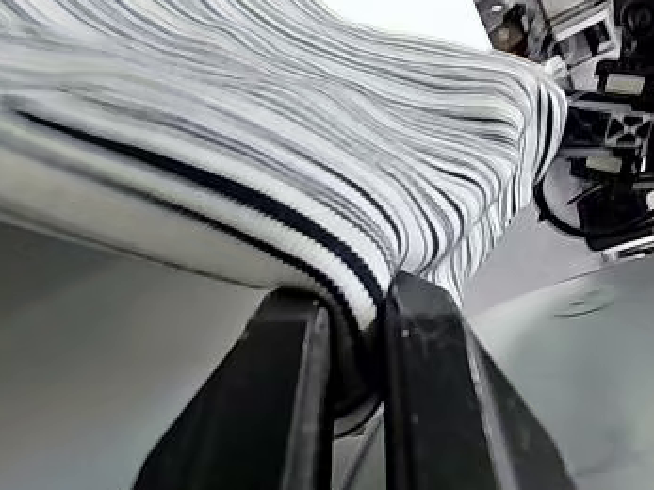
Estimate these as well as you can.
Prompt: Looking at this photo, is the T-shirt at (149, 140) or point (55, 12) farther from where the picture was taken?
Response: Point (55, 12)

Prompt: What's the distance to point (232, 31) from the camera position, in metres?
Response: 0.215 metres

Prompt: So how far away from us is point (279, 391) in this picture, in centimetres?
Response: 6.5 centimetres

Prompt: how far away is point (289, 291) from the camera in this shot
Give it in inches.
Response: 3.2 inches

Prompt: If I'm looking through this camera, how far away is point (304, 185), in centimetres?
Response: 9.1 centimetres

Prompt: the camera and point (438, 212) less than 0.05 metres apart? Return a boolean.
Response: False

